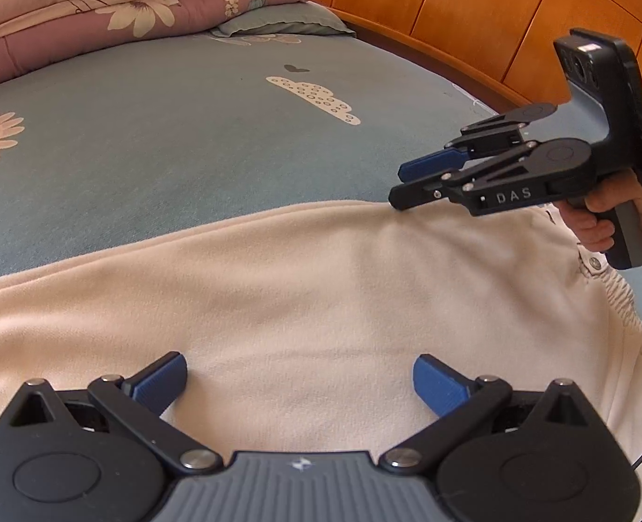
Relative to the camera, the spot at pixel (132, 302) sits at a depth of 14.5 cm.
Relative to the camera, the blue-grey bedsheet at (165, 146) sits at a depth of 24.2 cm.
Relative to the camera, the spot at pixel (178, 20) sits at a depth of 46.6 cm.
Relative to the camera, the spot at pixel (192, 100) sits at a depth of 30.7 cm.
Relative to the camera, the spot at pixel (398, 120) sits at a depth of 40.9 cm.
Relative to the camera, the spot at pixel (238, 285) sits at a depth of 16.6 cm.
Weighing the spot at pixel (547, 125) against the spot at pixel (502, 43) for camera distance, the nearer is the spot at pixel (547, 125).
